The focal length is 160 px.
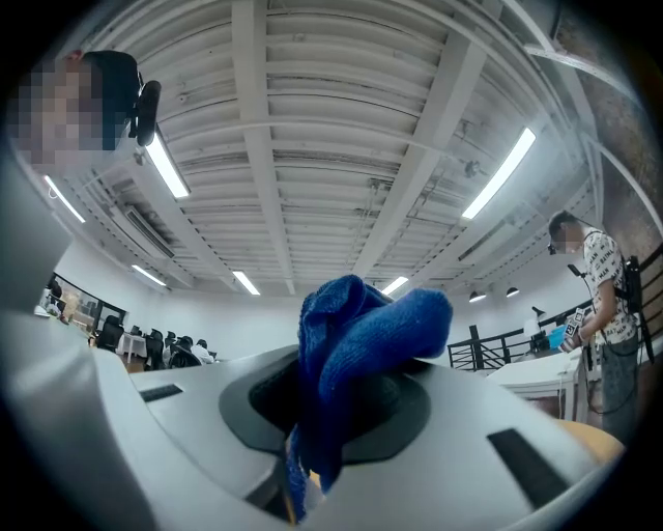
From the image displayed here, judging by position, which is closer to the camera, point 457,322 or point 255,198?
point 255,198

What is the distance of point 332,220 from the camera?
2300mm

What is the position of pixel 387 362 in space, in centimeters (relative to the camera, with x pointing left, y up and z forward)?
(-3.6, -6.2, 8.7)

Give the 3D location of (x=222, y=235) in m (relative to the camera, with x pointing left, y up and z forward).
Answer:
(2.004, 0.523, 2.536)

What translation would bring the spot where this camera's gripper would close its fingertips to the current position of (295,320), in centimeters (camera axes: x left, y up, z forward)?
(91.4, -144.3, 383.5)

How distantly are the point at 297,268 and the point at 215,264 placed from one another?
6.230ft

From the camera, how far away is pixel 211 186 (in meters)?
1.641

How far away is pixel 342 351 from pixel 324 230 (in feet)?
8.153

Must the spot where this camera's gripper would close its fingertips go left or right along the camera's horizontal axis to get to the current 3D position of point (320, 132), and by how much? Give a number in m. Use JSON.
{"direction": "left", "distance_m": 0.090}

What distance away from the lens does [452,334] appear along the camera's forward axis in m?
3.803

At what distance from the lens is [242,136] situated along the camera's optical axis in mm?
1205

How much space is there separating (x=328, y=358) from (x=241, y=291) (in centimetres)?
480.5

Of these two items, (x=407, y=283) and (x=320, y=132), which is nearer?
(x=320, y=132)

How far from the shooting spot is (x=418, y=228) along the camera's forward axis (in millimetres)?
2470

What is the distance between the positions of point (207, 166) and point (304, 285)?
3.520 m

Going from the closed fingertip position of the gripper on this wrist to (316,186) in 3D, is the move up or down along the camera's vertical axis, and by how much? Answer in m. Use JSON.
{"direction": "up", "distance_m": 0.997}

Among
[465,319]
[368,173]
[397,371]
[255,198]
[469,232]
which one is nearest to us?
[397,371]

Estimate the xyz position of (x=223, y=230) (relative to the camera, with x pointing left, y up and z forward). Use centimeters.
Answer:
(189.4, 59.1, 241.7)

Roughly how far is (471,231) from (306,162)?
2.933 meters

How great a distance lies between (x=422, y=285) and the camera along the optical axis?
178.92 inches

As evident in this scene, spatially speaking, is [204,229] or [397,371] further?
[204,229]

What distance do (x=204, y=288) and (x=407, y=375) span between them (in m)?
5.564

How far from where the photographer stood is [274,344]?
3632mm

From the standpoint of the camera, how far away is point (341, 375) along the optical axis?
0.084m

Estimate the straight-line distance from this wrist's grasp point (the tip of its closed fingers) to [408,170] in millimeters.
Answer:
1849

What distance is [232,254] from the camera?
10.180 feet

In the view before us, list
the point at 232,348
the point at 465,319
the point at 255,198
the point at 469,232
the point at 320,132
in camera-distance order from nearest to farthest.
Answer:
the point at 320,132 → the point at 255,198 → the point at 469,232 → the point at 232,348 → the point at 465,319
